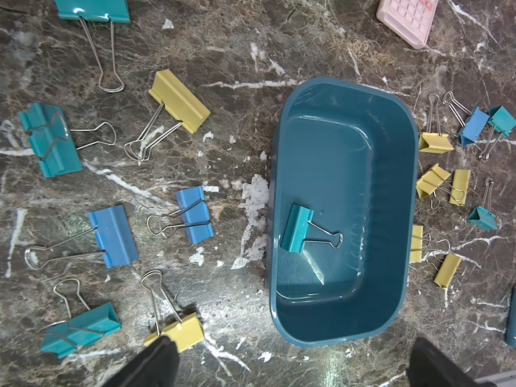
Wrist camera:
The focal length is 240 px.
Could you tell me how far to the left or right the teal binder clip at pixel column 73, row 333 is from the fingers? 18.6 cm left
